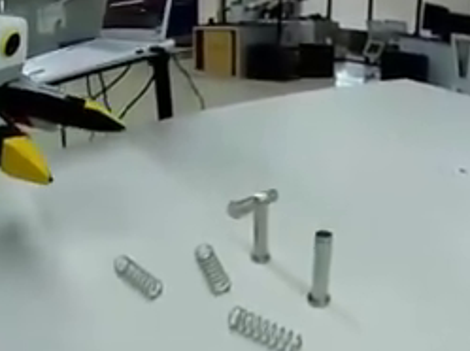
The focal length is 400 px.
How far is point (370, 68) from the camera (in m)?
4.854
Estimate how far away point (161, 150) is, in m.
0.579
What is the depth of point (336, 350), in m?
0.250
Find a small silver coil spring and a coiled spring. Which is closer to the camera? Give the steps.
Small silver coil spring: pixel (131, 270), depth ≈ 31.9 cm
Coiled spring: pixel (248, 323), depth ≈ 26.9 cm
Comparison: 26.9 < 31.9
Closer: coiled spring
